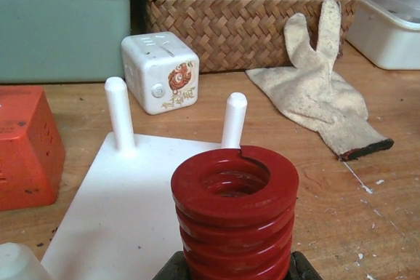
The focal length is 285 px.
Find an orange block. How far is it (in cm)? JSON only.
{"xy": [25, 143], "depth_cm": 16.0}
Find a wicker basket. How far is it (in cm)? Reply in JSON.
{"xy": [240, 28], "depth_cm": 31.6}
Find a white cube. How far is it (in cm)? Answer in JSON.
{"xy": [159, 70], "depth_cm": 24.8}
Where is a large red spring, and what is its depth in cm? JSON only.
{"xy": [234, 228], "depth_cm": 6.5}
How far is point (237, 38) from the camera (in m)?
0.323
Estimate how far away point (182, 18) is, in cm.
28.8
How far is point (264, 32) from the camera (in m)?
0.329
